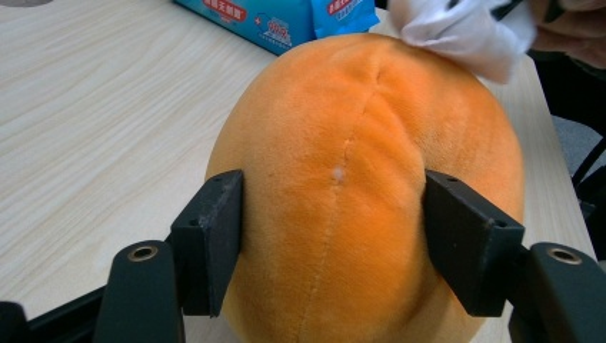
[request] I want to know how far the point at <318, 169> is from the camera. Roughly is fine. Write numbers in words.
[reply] eighty millimetres
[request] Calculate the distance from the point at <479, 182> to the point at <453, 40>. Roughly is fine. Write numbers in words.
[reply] forty-six millimetres
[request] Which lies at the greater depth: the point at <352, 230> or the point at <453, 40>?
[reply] the point at <453, 40>
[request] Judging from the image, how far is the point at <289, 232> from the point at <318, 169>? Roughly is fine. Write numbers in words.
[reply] seventeen millimetres
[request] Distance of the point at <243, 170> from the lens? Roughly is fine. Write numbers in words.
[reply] ninety-one millimetres
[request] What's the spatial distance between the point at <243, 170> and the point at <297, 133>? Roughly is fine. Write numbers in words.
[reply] twenty millimetres
